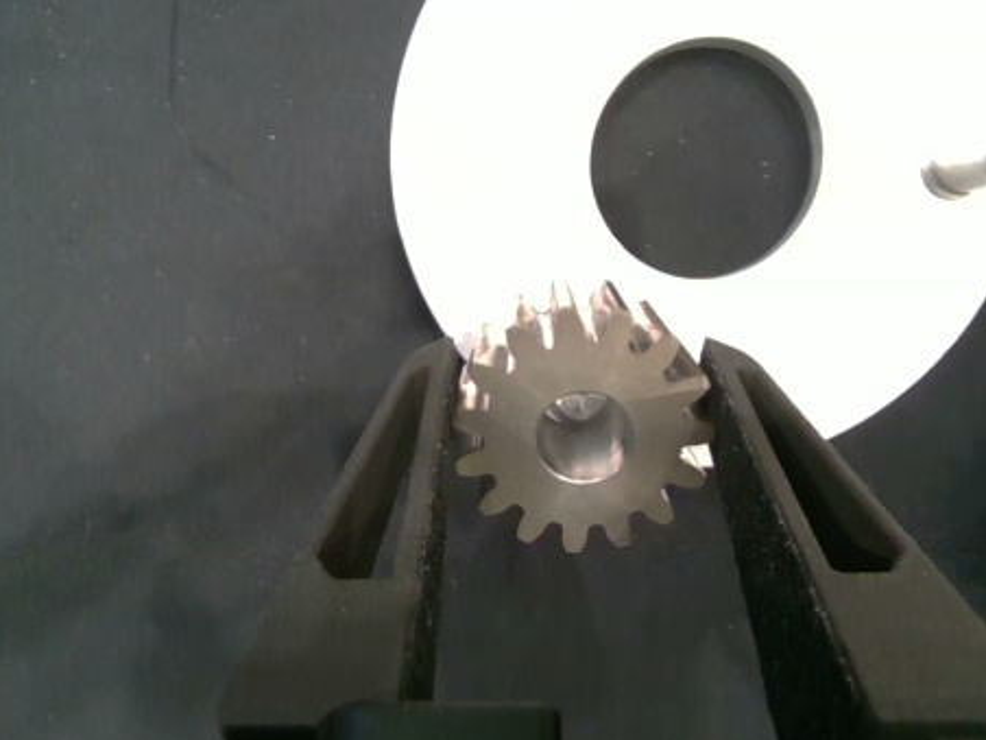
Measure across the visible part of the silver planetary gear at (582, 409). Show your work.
Real span ≈ 3.7 cm
Opposite edges: (577, 303), (588, 532)
Apparent span = √((588 - 577)² + (532 - 303)²) = 229 px
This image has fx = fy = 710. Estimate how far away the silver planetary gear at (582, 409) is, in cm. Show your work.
Distance from the camera = focal length × real span / apparent span = 710 × 3.7 / 229 = 11.5 cm
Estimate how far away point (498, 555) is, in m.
0.182
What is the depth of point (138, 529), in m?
0.187
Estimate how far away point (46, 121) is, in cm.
16.7
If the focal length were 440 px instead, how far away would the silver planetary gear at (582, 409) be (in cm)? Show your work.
Distance from the camera = focal length × real span / apparent span = 440 × 3.7 / 229 = 7.1 cm
